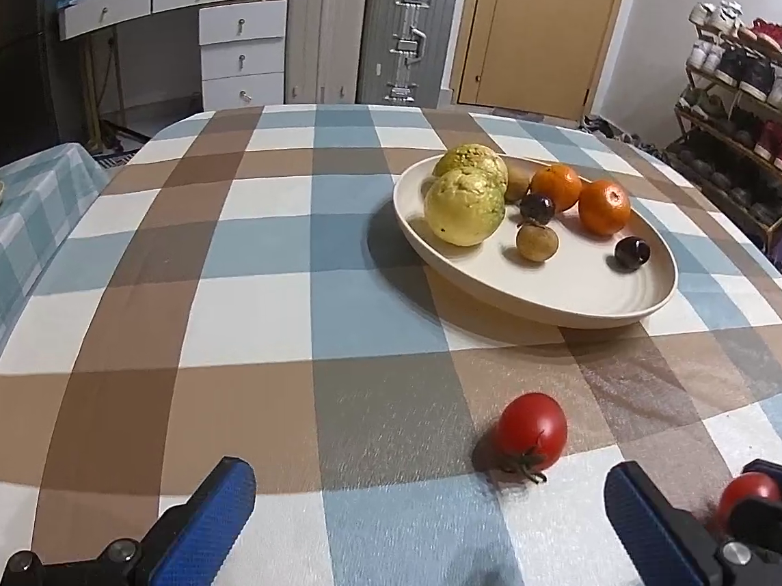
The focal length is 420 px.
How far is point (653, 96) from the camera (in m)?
1.848
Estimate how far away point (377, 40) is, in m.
1.353
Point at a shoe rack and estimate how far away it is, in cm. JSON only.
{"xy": [772, 169], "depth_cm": 105.7}
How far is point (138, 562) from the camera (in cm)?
5.8
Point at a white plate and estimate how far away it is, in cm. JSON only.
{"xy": [578, 289], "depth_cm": 25.3}
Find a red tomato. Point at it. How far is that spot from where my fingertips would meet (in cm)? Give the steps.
Where the fingertips would meet: pixel (428, 448), depth ≈ 13.1 cm
Red tomato: pixel (529, 434), depth ≈ 15.0 cm
Ahead = object depth − fingertip depth = 15.0 − 13.1 = 1.9 cm
Right of the fingertips ≈ 3.7 cm
Down from the fingertips ≈ 0.1 cm
Straight-line distance = √(ahead² + right² + down²) = √(1.9² + 3.7² + 0.1²) = 4.2 cm
